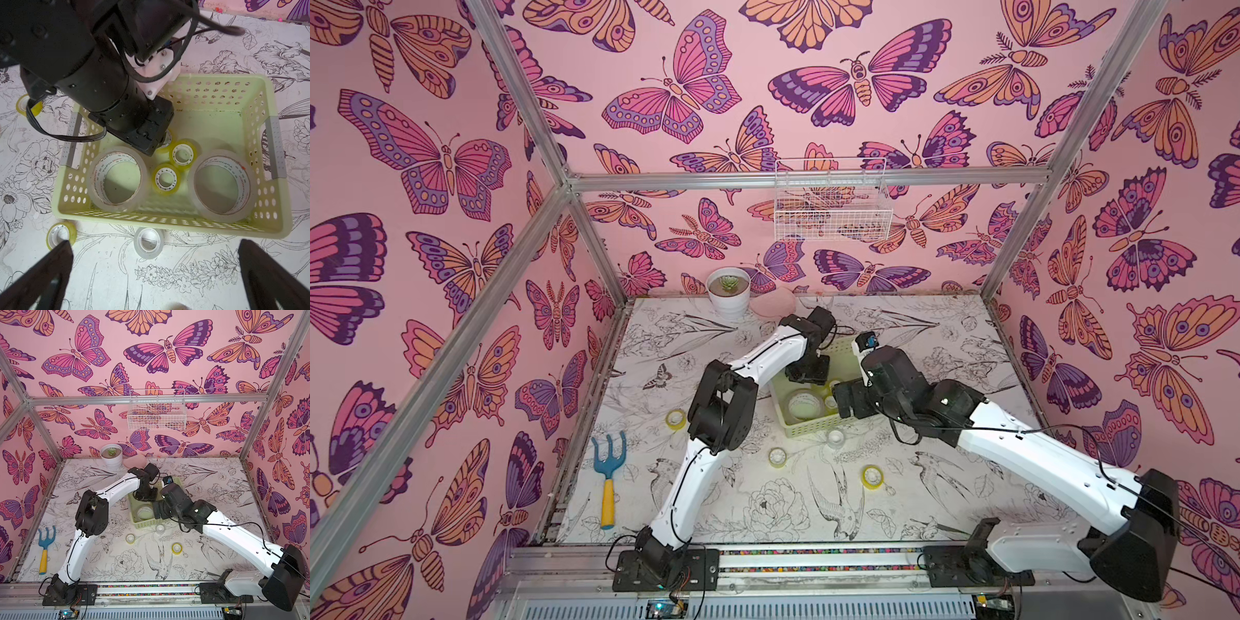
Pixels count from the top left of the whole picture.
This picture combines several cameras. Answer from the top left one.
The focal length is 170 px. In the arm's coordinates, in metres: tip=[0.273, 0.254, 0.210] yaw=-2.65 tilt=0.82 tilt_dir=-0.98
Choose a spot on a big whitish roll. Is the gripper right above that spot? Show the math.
Big whitish roll: at (119, 154)
Going straight down, the gripper lands at: (169, 232)
Gap right in the image: about -0.080 m
Gap up in the image: about 0.113 m
Image right, in the arm's axes = (cos(yaw), sin(yaw)) = (cos(-2.65), sin(-2.65)) = (-0.882, -0.472)
Image up, in the arm's axes = (-sin(yaw), cos(yaw)) = (0.472, -0.882)
Move = gap right * image right + gap up * image up = -0.080 * (-0.882, -0.472) + 0.113 * (0.472, -0.882) = (0.124, -0.062) m
New position = tip + move = (0.273, 0.254) + (0.124, -0.062) = (0.397, 0.192) m
Length of the move = sqrt(0.124^2 + (-0.062)^2) = 0.139 m
Lined up (within 0.02 m)? 0.139 >= 0.02, so no
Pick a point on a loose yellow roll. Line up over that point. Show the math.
Loose yellow roll: at (61, 234)
Going straight down, the gripper lands at: (169, 232)
Gap right in the image: about -0.184 m
Gap up in the image: about -0.006 m
Image right, in the arm's axes = (cos(yaw), sin(yaw)) = (cos(-2.65), sin(-2.65)) = (-0.882, -0.472)
Image up, in the arm's axes = (-sin(yaw), cos(yaw)) = (0.472, -0.882)
Move = gap right * image right + gap up * image up = -0.184 * (-0.882, -0.472) + (-0.006) * (0.472, -0.882) = (0.159, 0.092) m
New position = tip + move = (0.273, 0.254) + (0.159, 0.092) = (0.432, 0.346) m
Length of the move = sqrt(0.159^2 + 0.092^2) = 0.184 m
Lined up already (within 0.02 m)? 0.184 >= 0.02, so no
